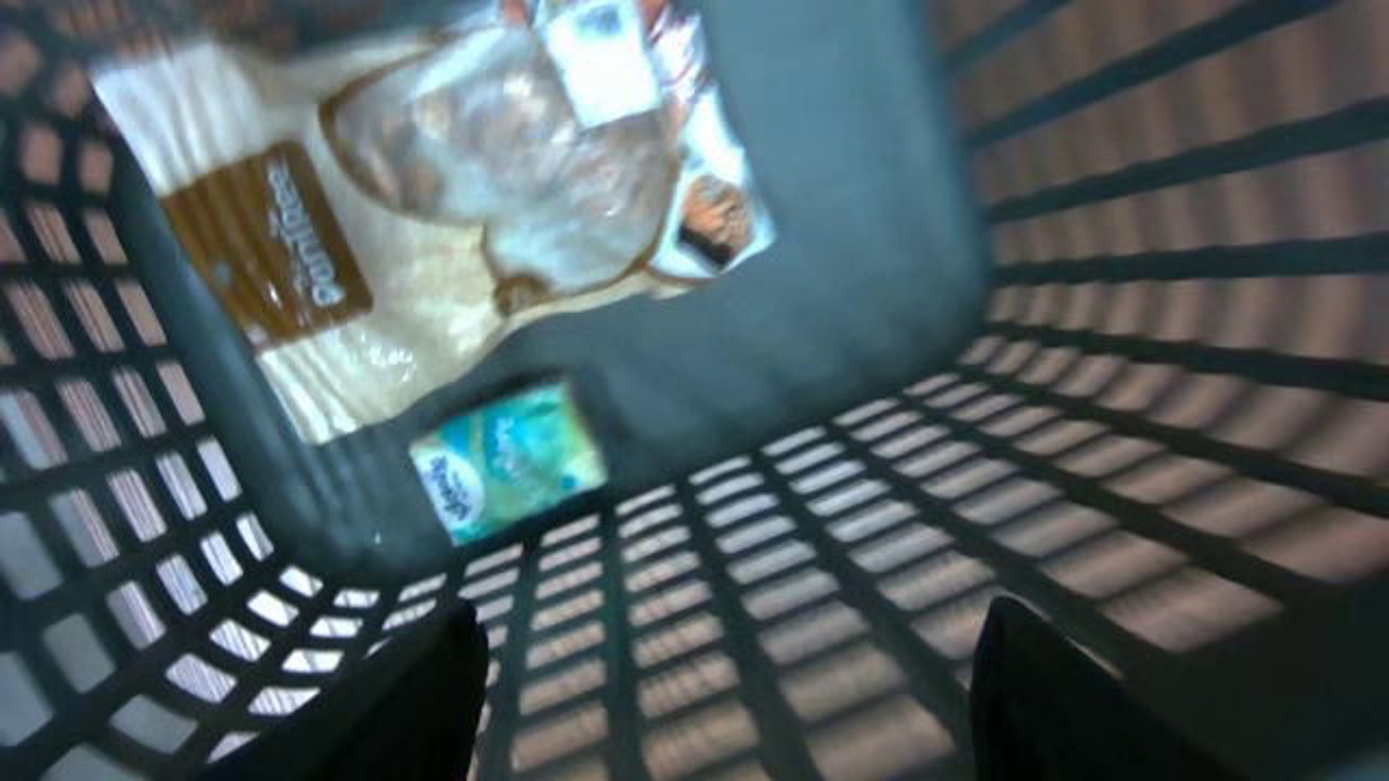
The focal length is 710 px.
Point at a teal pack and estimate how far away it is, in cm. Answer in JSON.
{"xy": [511, 461], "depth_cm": 30.8}
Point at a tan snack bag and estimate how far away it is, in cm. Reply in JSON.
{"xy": [413, 196], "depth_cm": 27.6}
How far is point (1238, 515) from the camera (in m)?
0.186
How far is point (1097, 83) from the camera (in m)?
0.246
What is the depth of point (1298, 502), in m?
0.182
